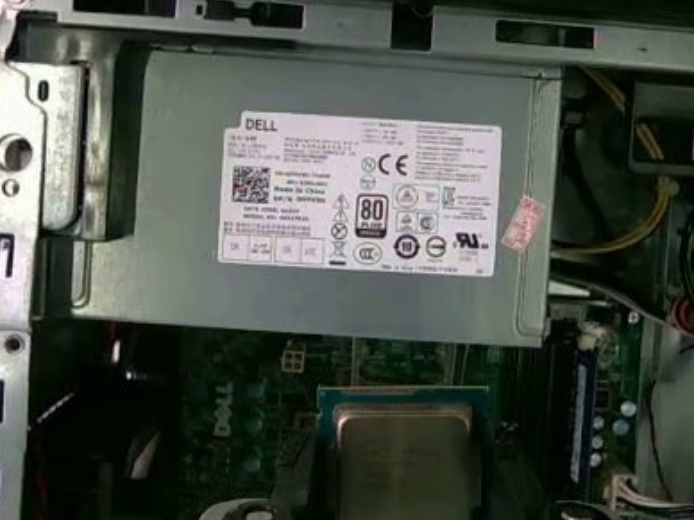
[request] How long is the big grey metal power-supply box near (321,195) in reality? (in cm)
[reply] 11.2 cm
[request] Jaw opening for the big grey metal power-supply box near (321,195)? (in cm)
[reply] 7.6 cm
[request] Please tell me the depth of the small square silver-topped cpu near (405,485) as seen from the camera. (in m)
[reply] 0.152 m
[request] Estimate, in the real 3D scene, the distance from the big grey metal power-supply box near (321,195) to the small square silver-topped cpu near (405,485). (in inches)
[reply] 3.1 in
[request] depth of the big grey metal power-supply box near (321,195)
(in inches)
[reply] 7.8 in
